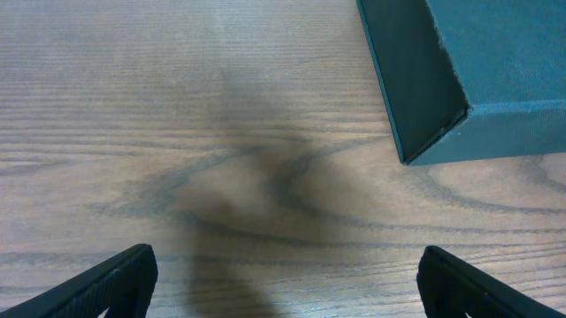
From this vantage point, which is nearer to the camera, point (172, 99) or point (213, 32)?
point (172, 99)

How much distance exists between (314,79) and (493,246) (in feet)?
0.617

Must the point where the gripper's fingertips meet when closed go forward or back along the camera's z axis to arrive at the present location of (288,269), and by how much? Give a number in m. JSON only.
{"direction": "forward", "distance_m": 0.097}

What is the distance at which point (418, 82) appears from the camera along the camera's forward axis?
0.194m

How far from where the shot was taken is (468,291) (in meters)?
0.068

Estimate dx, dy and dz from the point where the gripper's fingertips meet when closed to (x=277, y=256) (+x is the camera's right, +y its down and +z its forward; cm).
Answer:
(-0.4, 3.3, 10.0)

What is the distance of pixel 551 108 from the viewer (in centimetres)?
15.5

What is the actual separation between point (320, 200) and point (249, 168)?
0.058 metres

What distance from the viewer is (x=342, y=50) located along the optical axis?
0.265 metres

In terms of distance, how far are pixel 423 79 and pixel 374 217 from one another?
10.1cm

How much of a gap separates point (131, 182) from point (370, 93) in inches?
8.08

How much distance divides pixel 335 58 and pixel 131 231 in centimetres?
21.7

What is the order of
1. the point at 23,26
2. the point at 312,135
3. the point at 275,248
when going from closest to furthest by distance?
the point at 275,248, the point at 312,135, the point at 23,26

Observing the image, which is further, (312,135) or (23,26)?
(23,26)

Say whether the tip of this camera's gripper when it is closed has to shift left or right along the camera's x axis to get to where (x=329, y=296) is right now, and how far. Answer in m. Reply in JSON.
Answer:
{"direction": "right", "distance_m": 0.030}

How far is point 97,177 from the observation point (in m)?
0.209

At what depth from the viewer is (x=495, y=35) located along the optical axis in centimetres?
16.8

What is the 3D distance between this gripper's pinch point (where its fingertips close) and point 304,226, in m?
0.111

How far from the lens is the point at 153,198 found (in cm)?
20.6

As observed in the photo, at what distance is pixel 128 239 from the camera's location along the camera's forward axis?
19.4 cm

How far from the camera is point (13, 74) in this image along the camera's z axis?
23.7 cm

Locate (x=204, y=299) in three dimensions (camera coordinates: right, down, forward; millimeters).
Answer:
(-51, 90, 184)

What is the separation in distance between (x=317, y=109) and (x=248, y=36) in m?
0.098

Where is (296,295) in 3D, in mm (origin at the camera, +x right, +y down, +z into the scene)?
(8, 89, 187)

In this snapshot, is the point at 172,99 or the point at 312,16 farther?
the point at 312,16

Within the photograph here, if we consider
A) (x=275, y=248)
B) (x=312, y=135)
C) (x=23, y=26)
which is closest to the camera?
(x=275, y=248)

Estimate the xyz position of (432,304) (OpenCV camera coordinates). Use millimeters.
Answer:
(44, 44, 85)
